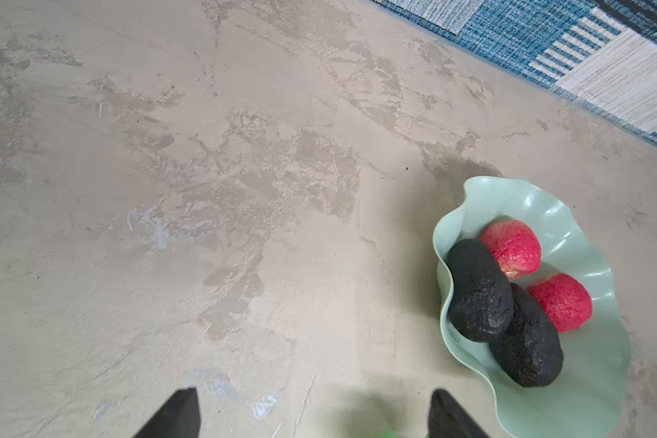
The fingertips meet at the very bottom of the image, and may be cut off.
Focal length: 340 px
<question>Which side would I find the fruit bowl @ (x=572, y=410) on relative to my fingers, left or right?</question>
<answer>Right.</answer>
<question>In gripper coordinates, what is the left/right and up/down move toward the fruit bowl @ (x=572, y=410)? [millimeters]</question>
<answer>Right 231 millimeters and down 186 millimeters.</answer>
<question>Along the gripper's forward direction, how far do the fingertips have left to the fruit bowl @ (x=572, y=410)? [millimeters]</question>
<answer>130 millimeters.</answer>
